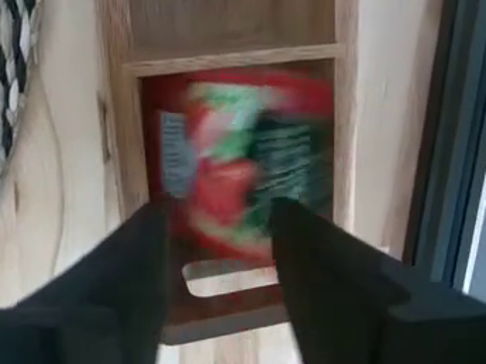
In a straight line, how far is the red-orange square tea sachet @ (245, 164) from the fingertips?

1.2 centimetres

